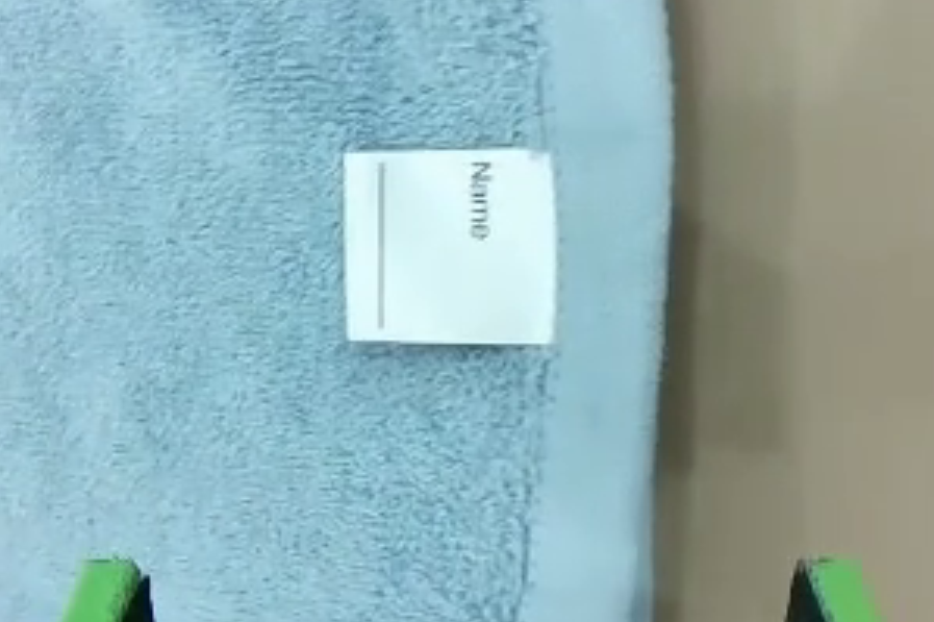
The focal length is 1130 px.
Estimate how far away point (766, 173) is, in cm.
17.0
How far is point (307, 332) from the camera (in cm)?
19.6
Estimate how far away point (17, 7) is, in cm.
20.6
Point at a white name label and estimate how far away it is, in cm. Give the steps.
Pixel: (448, 223)
Opposite edges: (348, 246), (554, 246)
Apparent size = 554 - 348 = 206 px
Real size ≈ 3.5 cm
Depth = focal length × real size / apparent size = 1130 × 3.5 / 206 = 19.2 cm
